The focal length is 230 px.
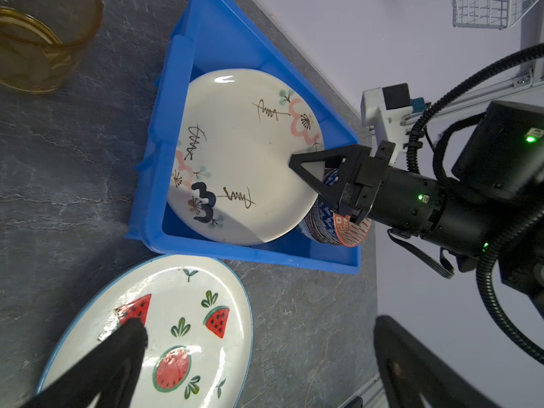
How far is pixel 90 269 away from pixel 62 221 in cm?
4.7

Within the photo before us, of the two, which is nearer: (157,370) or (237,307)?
(157,370)

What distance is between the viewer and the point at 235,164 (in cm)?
27.0

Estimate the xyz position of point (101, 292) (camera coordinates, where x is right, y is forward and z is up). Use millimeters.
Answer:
(-139, 177, -67)

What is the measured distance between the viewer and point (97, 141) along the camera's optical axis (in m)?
0.214

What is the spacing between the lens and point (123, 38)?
23.9 centimetres

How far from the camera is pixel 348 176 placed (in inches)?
9.67

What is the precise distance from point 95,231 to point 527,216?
364 mm

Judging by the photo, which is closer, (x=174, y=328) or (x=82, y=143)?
(x=82, y=143)

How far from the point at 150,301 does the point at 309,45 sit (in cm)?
58.2

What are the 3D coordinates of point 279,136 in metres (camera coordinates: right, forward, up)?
(0.009, 0.289, 0.080)

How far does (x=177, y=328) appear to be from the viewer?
23.5 centimetres

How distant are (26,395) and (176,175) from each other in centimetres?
20.2

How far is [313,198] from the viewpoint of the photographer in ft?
0.914

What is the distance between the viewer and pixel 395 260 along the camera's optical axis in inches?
28.76

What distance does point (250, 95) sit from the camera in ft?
0.898

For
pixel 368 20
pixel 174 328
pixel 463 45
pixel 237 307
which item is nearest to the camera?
pixel 174 328

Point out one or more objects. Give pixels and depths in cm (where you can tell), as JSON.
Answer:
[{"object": "amber glass cup", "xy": [23, 46]}, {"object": "watermelon plate", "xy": [171, 336], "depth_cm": 23.1}]
